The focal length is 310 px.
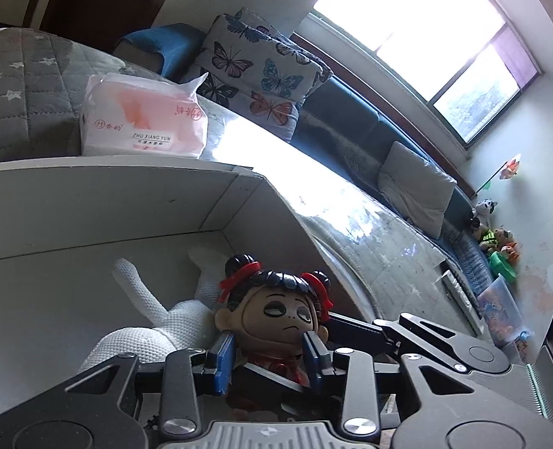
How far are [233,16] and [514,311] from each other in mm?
2326

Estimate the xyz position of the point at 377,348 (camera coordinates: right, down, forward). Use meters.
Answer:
(0.063, 0.075, 0.172)

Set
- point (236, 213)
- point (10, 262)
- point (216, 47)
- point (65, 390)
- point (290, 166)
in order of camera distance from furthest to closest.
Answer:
point (216, 47)
point (290, 166)
point (236, 213)
point (10, 262)
point (65, 390)

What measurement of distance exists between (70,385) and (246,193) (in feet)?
0.662

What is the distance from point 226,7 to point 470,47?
216.6 centimetres

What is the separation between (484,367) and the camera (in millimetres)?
132

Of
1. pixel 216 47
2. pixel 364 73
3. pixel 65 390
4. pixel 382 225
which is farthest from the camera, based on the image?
pixel 364 73

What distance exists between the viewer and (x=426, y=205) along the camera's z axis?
6.185 ft

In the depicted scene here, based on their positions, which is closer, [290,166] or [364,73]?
[290,166]

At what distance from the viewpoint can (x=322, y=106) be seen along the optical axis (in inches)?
67.33

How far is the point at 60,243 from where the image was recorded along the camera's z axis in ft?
0.530

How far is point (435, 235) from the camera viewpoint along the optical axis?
1.902 metres

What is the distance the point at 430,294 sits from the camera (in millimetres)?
481

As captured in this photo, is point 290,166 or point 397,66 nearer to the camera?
point 290,166

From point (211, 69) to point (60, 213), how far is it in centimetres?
140.8

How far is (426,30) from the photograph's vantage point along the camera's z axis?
2056 millimetres

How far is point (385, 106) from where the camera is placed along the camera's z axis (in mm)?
2157

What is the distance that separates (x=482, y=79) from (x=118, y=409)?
3.333 meters

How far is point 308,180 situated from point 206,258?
10.85 inches

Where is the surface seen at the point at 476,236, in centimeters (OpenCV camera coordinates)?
(158.2, 5.2, 207.8)

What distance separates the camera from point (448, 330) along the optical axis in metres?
0.173

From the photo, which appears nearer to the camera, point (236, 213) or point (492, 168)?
point (236, 213)

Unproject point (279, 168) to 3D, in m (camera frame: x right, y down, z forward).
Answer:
(0.005, -0.080, 0.441)
